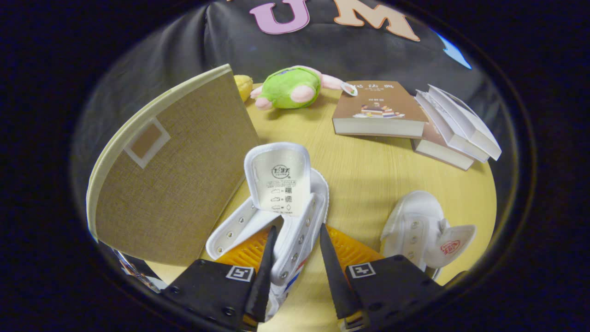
The distance between the lens and the spot at [174, 183] is 111 millimeters.
For the spot at [189, 241] versus the spot at [266, 277], closer to the camera is the spot at [266, 277].
Measured point to point, the spot at [174, 183] and the spot at [266, 277] are 125 millimeters apart.
Weighing the spot at [306, 281] against the spot at [363, 142] for camera distance, the nearer is the spot at [306, 281].
